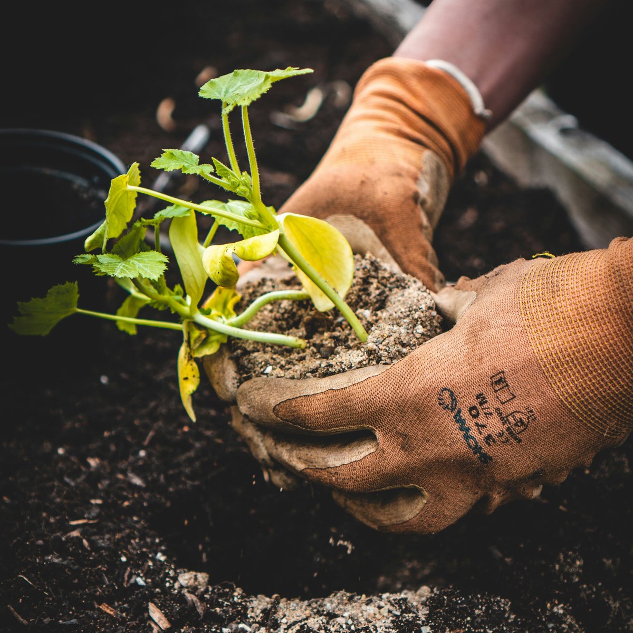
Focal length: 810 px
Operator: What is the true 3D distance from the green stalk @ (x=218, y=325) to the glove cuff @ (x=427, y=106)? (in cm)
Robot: 22.6 cm
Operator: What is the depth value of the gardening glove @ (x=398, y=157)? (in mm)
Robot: 538 mm
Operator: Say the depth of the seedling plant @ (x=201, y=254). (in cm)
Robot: 45.5 cm
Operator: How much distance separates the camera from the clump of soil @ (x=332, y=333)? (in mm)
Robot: 470 mm
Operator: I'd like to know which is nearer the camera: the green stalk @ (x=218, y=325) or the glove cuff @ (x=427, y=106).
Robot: the green stalk
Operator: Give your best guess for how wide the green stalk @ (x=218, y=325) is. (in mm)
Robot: 6 mm
